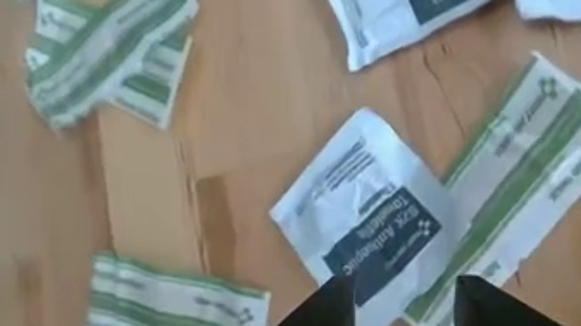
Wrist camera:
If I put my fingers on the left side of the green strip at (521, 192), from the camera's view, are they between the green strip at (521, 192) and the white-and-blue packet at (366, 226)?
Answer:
yes
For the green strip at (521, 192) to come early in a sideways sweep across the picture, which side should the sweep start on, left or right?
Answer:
right
